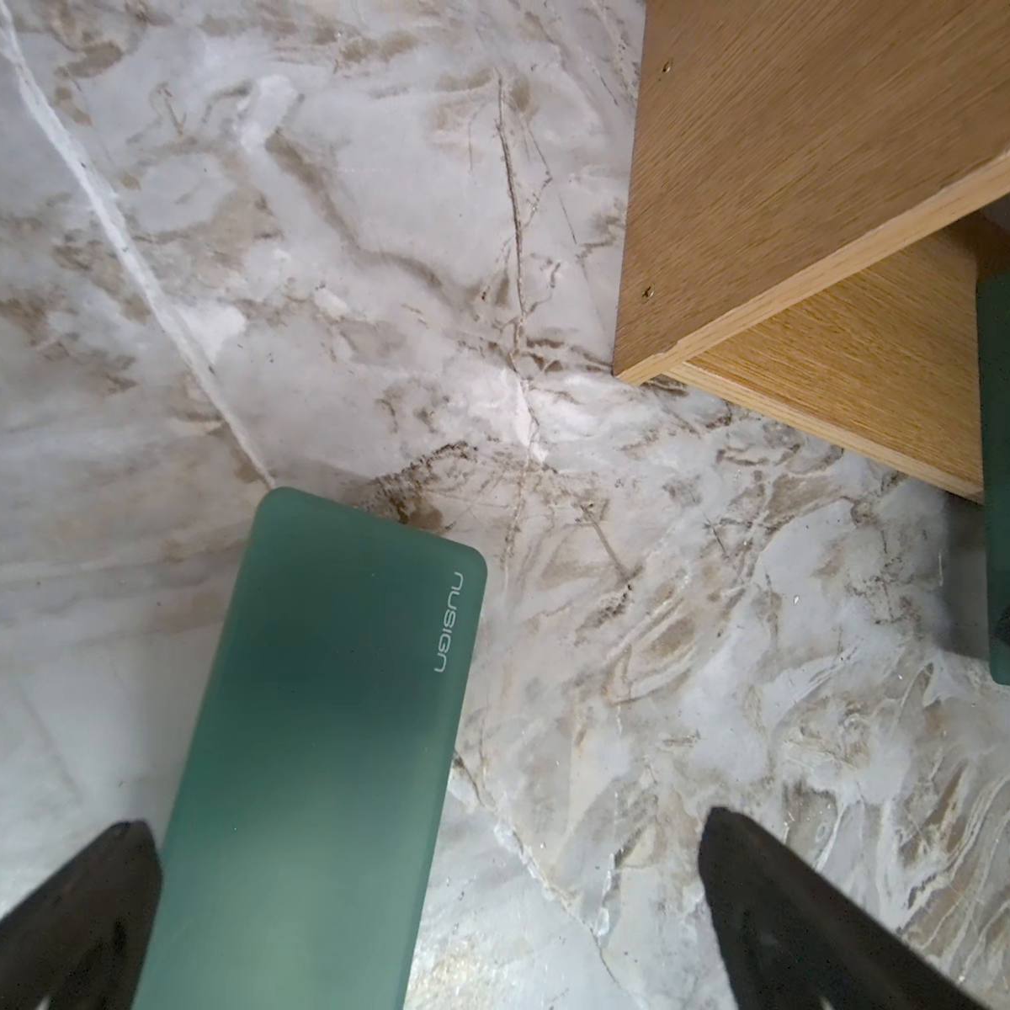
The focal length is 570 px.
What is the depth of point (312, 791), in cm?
13.7
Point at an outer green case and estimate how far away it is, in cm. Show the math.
Location: (296, 853)
Endpoints: (191, 744), (444, 796)
Size in the image = √((444 - 191)² + (796 - 744)²) = 258 px
Physical size ≈ 6.3 cm
Depth = focal length · physical size / size in the image = 570 · 6.3 / 258 = 13.9 cm
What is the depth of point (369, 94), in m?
0.20
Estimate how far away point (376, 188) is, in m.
0.20
